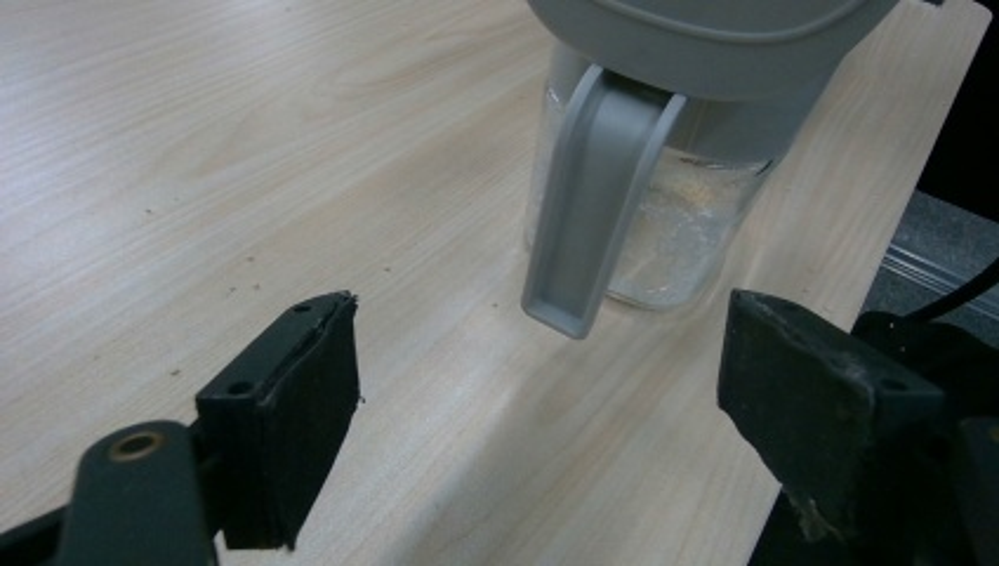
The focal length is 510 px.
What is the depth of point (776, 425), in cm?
8.3
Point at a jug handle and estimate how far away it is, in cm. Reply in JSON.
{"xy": [623, 114], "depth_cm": 11.4}
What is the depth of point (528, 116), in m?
0.263
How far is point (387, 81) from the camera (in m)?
0.273
